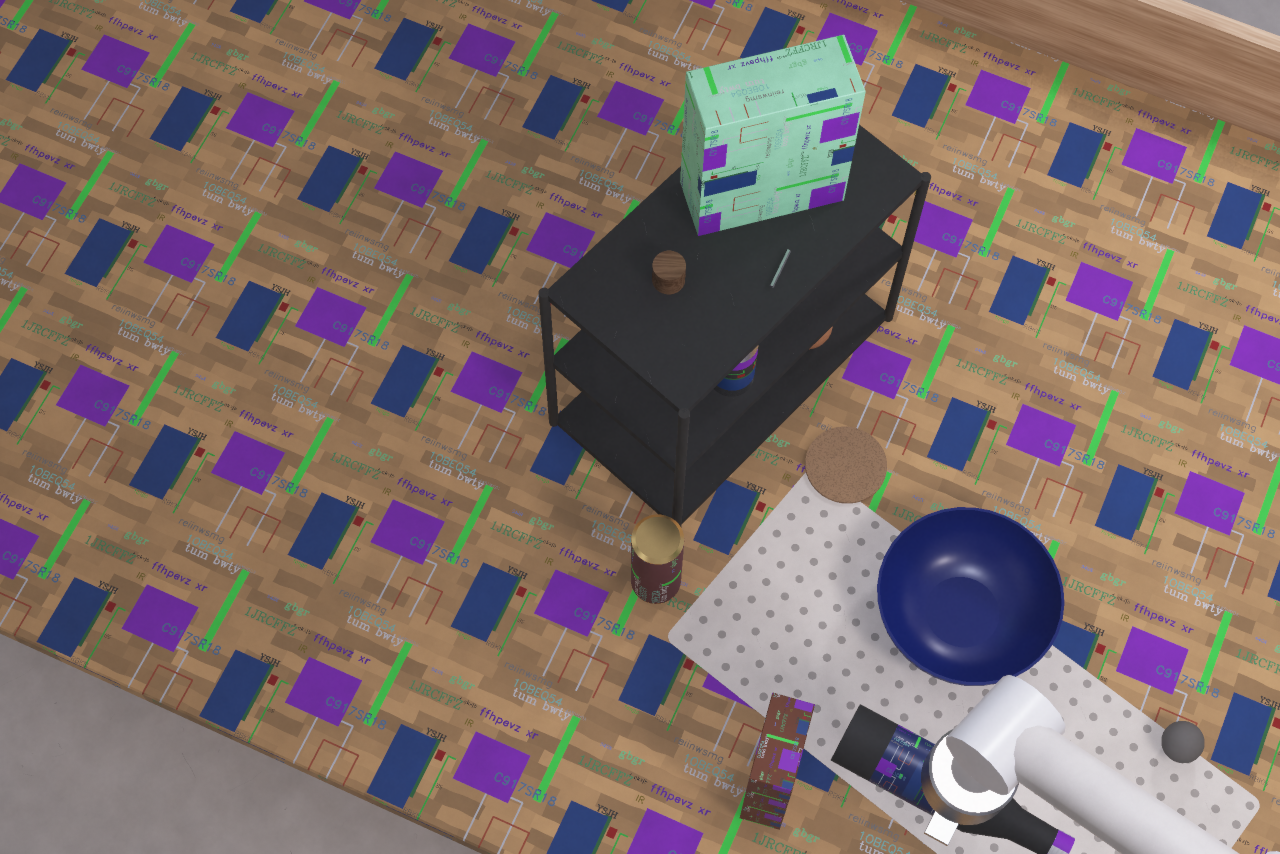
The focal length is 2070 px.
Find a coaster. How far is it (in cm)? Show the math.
Position in the image: (846, 465)
Endpoints: (805, 465), (886, 465)
Size in pixels = 886 − 805 = 81 px
True size ≈ 8.8 cm
Depth = focal length × true size / size in pixels = 2070 × 8.8 / 81 = 224.9 cm
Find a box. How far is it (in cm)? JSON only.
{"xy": [776, 760], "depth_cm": 194.6}
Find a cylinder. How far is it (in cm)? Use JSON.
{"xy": [668, 272], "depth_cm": 195.4}
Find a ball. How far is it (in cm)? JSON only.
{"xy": [1182, 742], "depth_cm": 208.8}
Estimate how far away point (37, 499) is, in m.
2.225
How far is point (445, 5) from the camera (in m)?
2.477
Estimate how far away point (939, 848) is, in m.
2.085
